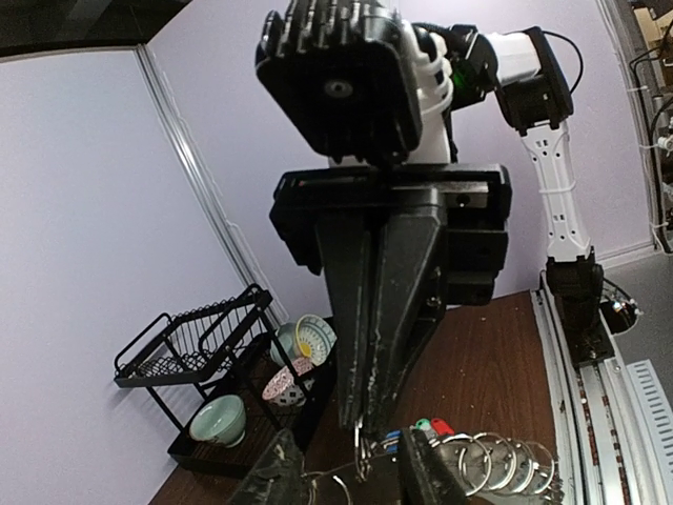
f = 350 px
Q: Please tell me the depth of the spot at <634, 200> as seen from the camera. In cm, please.
A: 56.0 cm
Q: Find the depth of the spot at <543, 34>. In cm, please.
A: 32.0 cm
Q: Which has the larger distance to the camera, the spot at <82, 39> or the spot at <446, 331>?
A: the spot at <82, 39>
Q: What's the depth to the spot at <99, 357>? In cm, please.
A: 55.1 cm
Q: Tell me the distance from the viewpoint to the spot at <202, 349>. In cm, please.
A: 40.5 cm
Q: Please report the distance between the lens and the spot at <427, 308>. In cm, please.
A: 14.6 cm
